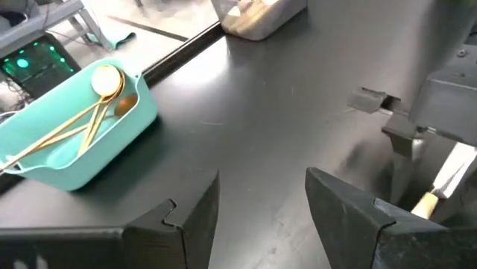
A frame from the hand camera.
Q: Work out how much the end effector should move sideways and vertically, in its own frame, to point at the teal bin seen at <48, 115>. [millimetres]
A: left 321, down 44
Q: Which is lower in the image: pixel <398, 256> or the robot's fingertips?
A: pixel <398, 256>
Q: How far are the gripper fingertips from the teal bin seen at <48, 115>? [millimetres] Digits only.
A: 427
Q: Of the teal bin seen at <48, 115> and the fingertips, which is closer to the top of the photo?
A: the teal bin seen at <48, 115>
